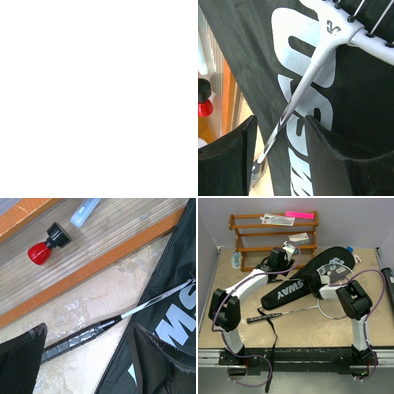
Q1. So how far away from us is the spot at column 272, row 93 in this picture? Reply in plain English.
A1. The spot at column 272, row 93 is at a depth of 6.2 in.

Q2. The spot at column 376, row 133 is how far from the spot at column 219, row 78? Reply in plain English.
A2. The estimated distance from the spot at column 376, row 133 to the spot at column 219, row 78 is 10.7 in.

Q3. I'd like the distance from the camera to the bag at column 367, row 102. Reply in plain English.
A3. Along the camera's viewing axis, the bag at column 367, row 102 is 3.9 in out.

